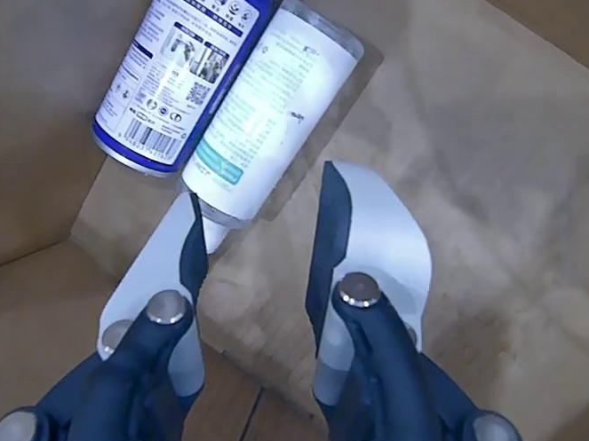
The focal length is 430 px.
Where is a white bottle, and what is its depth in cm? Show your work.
Location: (305, 59)
Opposite edges: (221, 105), (296, 153)
Apparent size = √((296 - 221)² + (153 - 105)²) = 89 px
Physical size ≈ 4.1 cm
Distance = focal length × physical size / apparent size = 430 × 4.1 / 89 = 19.8 cm
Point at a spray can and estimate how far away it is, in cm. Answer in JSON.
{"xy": [213, 3], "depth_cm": 17.9}
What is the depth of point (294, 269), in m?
0.225
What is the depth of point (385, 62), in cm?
19.5
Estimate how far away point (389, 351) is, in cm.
7.5
